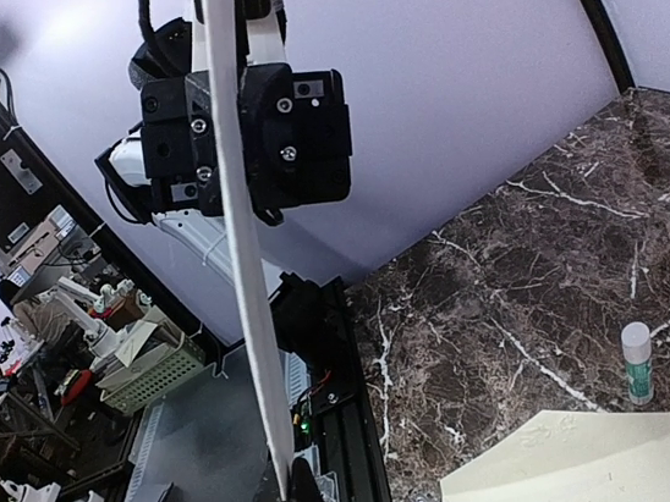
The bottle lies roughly 28.7 centimetres from the fingertips.
